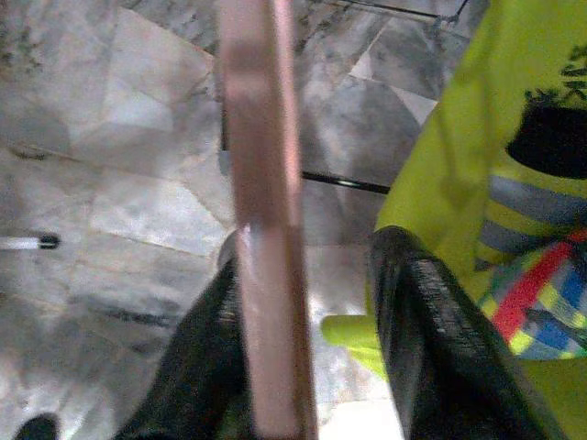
(1) What distance separates the spot at [148, 238] from the camera (cm)? Leave out the unit.
Solution: 74
(2) Between the spot at [408, 16] and the spot at [186, 239], which is nearer the lens?
Solution: spot at [186, 239]
(3) Estimate how far from the lens the spot at [49, 261] is. Give it in cm. Leave out the unit.
Solution: 71
(4) What depth would a depth sensor at the camera report for the spot at [16, 322] (cm)? Leave out the unit.
Solution: 67
(5) How far is the spot at [66, 278] away from the spot at [16, 322] (cm)? Leave out the unit.
Solution: 11
(6) What's the spatial distance between the spot at [186, 239] and the spot at [408, 16] (cm)? Leave out the unit.
Solution: 87
(7) Let me check the distance from the spot at [49, 261] to the spot at [89, 356]. Give it in cm. Leave out the unit.
Solution: 20
(8) Quick sanity check: the spot at [66, 278] more than 100 cm out from the camera? Answer yes or no.
Solution: No
